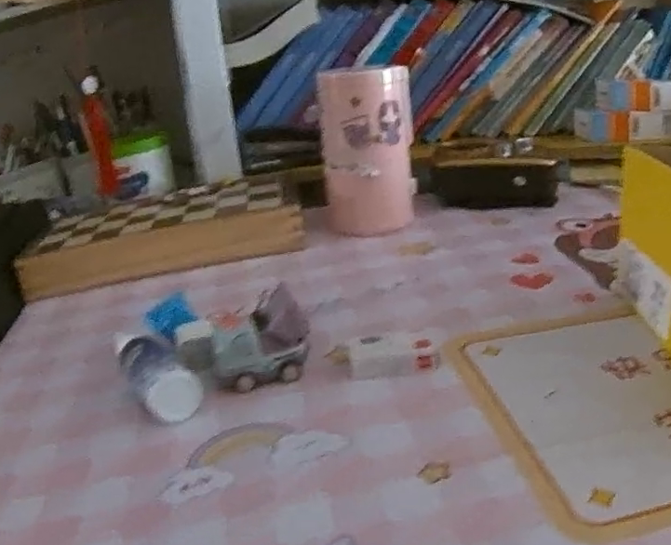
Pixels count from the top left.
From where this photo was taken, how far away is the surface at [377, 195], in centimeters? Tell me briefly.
That's 66.4 centimeters.
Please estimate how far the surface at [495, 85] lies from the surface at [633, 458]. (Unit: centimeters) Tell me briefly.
I get 63.6 centimeters.
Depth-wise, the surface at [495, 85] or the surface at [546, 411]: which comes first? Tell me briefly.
The surface at [546, 411] is closest.
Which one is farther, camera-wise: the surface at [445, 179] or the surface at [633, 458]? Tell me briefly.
That's the surface at [445, 179].
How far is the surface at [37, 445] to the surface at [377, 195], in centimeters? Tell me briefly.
38.9 centimeters or so.
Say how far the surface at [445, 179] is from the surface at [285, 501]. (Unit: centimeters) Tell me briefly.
About 47.2 centimeters, straight-line.
